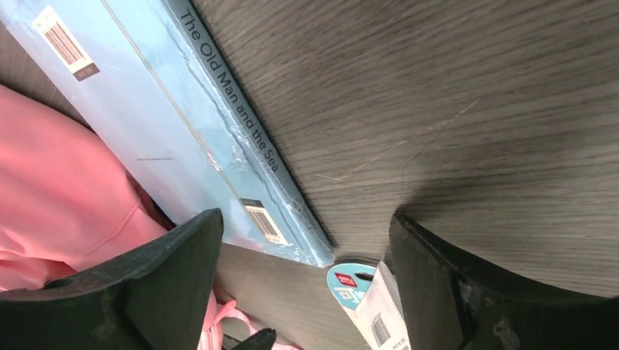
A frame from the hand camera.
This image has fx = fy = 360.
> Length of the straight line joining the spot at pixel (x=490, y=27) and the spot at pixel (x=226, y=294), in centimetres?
Approximately 38 cm
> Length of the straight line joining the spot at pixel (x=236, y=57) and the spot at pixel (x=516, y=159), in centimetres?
Approximately 10 cm
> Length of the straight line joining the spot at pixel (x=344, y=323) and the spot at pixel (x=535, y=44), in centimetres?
Approximately 23 cm
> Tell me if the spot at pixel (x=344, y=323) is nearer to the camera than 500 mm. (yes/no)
Yes
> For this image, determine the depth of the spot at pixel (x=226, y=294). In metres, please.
Approximately 0.40 m
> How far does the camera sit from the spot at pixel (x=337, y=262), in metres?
Approximately 0.20 m
